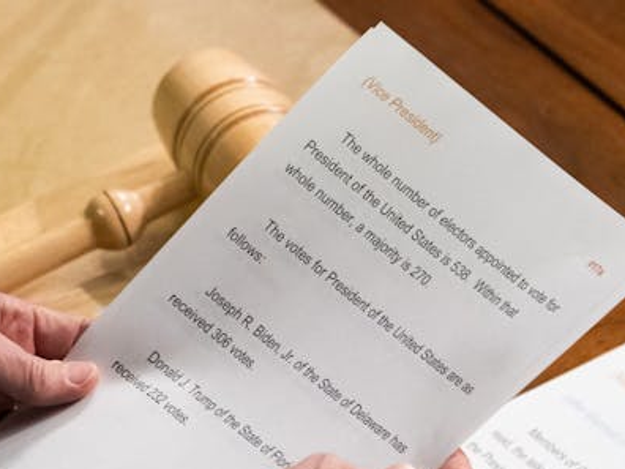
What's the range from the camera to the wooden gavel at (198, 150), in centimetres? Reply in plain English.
In camera coordinates, the wooden gavel at (198, 150) has a depth of 135.6 cm.

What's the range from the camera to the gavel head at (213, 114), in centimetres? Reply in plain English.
In camera coordinates, the gavel head at (213, 114) has a depth of 134.7 cm.

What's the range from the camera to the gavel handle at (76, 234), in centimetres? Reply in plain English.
In camera coordinates, the gavel handle at (76, 234) has a depth of 136.9 cm.

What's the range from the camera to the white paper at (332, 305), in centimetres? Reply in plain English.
In camera coordinates, the white paper at (332, 305) has a depth of 116.2 cm.

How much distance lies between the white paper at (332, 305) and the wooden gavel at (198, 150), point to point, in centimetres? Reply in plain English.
The 3D distance between the white paper at (332, 305) and the wooden gavel at (198, 150) comes to 22.1 cm.

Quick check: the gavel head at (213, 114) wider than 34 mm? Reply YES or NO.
YES.

